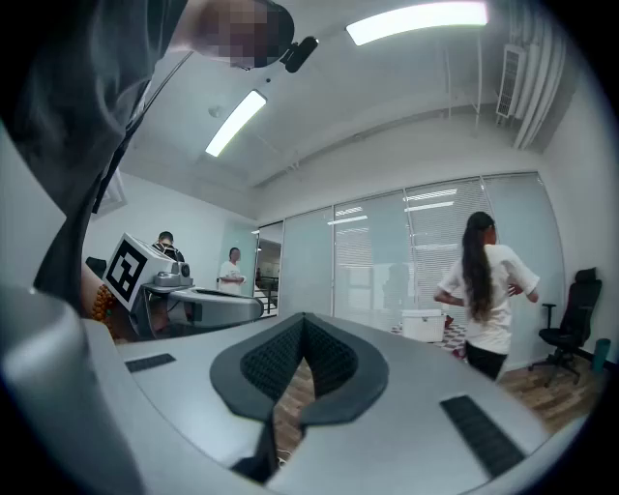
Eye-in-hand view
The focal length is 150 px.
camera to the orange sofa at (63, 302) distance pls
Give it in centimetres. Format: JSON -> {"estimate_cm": null}
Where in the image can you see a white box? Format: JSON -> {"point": [423, 325]}
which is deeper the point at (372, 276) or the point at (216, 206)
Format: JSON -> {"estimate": "point at (216, 206)"}
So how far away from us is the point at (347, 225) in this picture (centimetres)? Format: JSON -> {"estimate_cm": 216}
